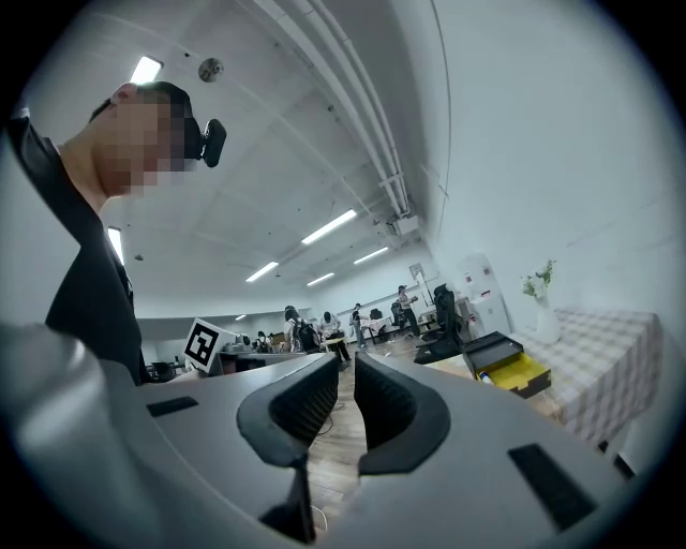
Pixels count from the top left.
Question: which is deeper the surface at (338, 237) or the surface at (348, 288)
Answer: The surface at (348, 288).

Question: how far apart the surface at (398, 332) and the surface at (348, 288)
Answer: About 2.27m.

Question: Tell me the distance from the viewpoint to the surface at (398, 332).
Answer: About 5.16m.

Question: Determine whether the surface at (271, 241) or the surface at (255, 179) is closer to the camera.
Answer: The surface at (255, 179).

